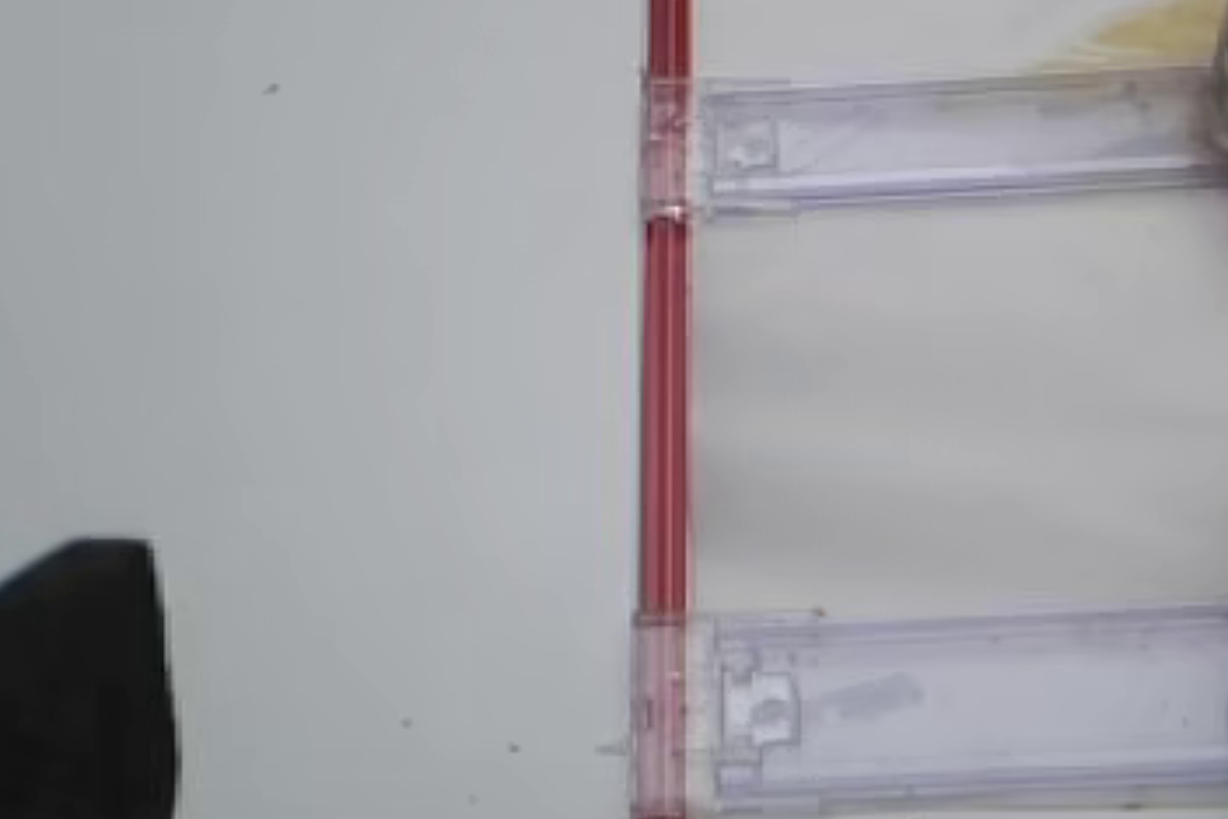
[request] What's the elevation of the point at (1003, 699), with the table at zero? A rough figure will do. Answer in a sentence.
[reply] It's 0 millimeters up.
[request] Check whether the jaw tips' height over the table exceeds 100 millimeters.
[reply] yes
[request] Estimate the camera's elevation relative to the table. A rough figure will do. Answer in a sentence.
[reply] The camera is at 327 millimeters.
